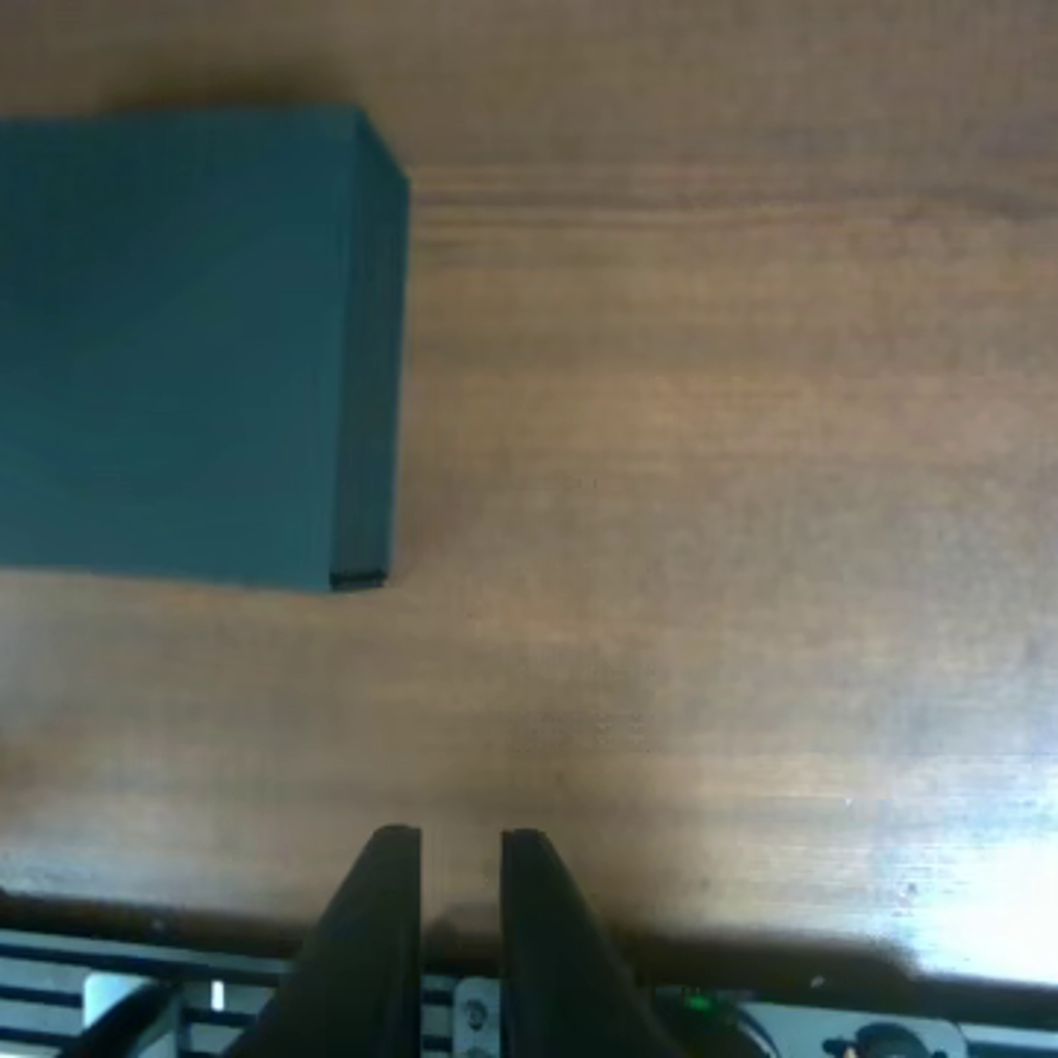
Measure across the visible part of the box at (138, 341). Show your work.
Real span ≈ 17.8 cm
Endpoints: (127, 571), (149, 116)
Span in pixels = √((149 - 127)² + (571 - 116)²) = 456 px
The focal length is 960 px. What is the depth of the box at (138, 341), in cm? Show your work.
Depth = focal length × real span / span in pixels = 960 × 17.8 / 456 = 37.5 cm
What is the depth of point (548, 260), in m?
0.42
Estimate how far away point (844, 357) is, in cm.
39.9
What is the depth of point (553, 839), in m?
0.42
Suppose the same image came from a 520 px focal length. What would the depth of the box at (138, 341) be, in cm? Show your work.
Depth = focal length × real span / span in pixels = 520 × 17.8 / 456 = 20.3 cm
